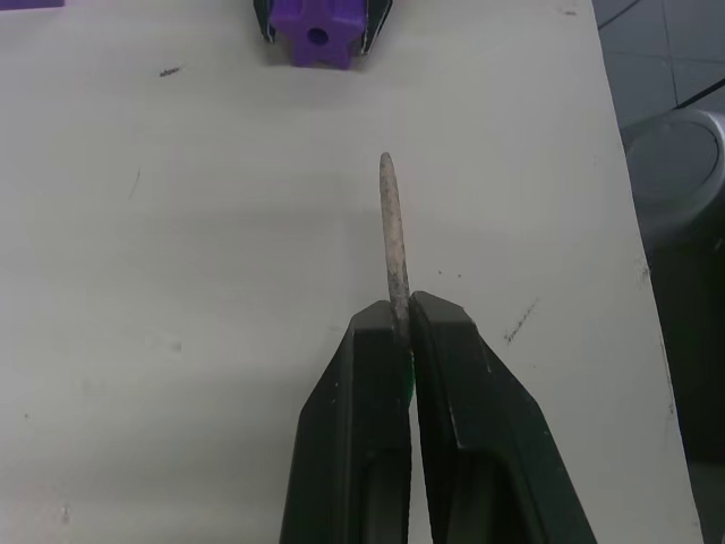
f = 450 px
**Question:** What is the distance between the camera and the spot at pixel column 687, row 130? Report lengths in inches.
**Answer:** about 12.2 in

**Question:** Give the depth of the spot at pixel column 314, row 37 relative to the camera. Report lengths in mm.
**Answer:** about 155 mm

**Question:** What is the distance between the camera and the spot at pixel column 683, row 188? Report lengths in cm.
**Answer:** about 29.6 cm

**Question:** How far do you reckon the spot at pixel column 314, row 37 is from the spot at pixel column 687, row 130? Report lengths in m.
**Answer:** about 0.289 m

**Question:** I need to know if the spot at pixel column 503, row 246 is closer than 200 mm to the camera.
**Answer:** yes

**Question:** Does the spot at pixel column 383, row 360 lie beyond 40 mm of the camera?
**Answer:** yes

